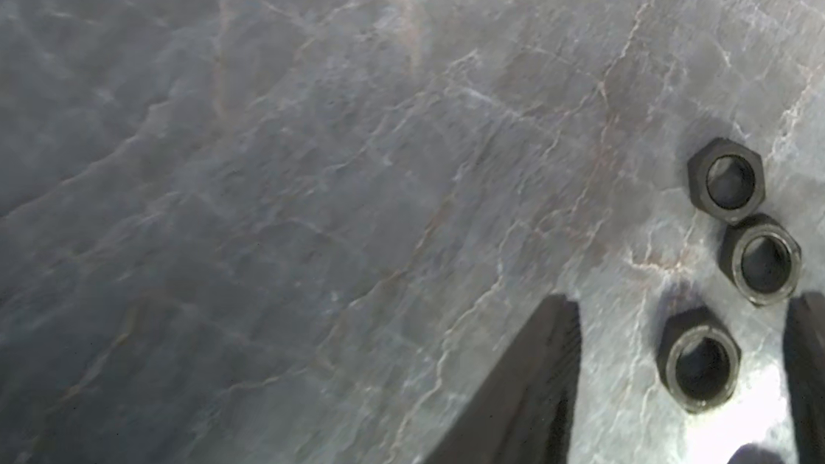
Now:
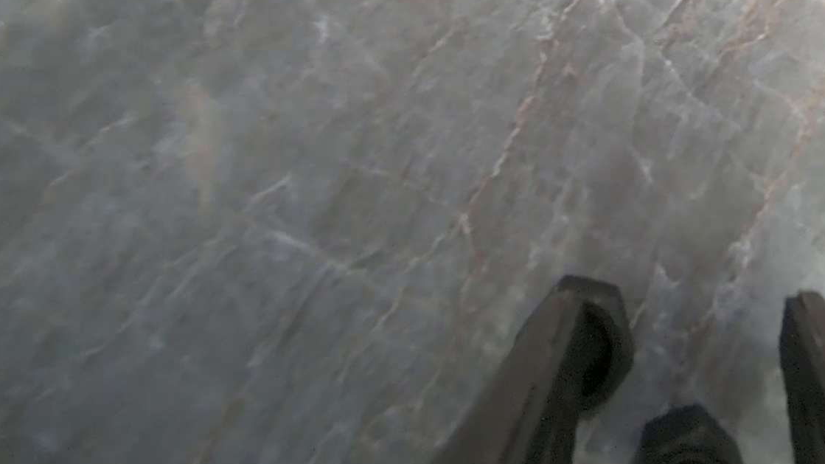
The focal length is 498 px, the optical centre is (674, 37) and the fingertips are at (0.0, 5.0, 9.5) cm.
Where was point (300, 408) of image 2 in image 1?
[492, 209]
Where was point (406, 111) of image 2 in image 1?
[558, 8]
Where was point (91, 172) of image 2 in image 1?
[329, 40]
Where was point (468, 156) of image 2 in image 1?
[603, 42]
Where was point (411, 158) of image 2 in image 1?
[562, 42]
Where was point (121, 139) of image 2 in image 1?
[349, 18]
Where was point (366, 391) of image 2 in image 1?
[537, 199]
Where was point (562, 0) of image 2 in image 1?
out of view
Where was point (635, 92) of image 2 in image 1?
[718, 4]
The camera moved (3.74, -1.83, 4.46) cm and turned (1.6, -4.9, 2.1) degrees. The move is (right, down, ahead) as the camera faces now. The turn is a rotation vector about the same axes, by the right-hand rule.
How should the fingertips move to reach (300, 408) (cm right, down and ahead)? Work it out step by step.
In image 1: (492, 209)
Lens distortion: small
Corrected for the turn = (492, 209) rotated by (-1.6, 4.9, -2.1) degrees = (544, 226)
Disparity in x = 544 − 300 = 244 px
Pixels from centre = 544 − 674 = -130 px
Depth = (focal length × move right − pixels from centre × move ahead) ÷ disparity = (498 × 3.74 − (-130) × 4.46) ÷ 244 = (1862.52 − (-579.8)) ÷ 244 = 2442.32 ÷ 244 = 10.0 cm
Right of the camera ≈ -7.5 cm
Down from the camera ≈ 7.0 cm
From the fingertips = (right, down, depth) − fingertips = (-7.5, 7.0, 10.0) − (0.0, 5.0, 9.5) = (-7.5, 2.0, 0.5) cm
Would the fingertips close on that exact spot? no
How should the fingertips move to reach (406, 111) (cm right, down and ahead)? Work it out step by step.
In image 1: (558, 8)
Lens distortion: small
Corrected for the turn = (558, 8) rotated by (-1.6, 4.9, -2.1) degrees = (602, 26)
Disparity in x = 602 − 406 = 196 px
Pixels from centre = 602 − 674 = -72 px
Depth = (focal length × move right − pixels from centre × move ahead) ÷ disparity = (498 × 3.74 − (-72) × 4.46) ÷ 196 = (1862.52 − (-321.12)) ÷ 196 = 2183.64 ÷ 196 = 11.1 cm
Right of the camera ≈ -6.0 cm
Down from the camera ≈ 1.5 cm
From the fingertips = (right, down, depth) − fingertips = (-6.0, 1.5, 11.1) − (0.0, 5.0, 9.5) = (-6.0, -3.5, 1.6) cm
Would the fingertips close on that exact spot? no
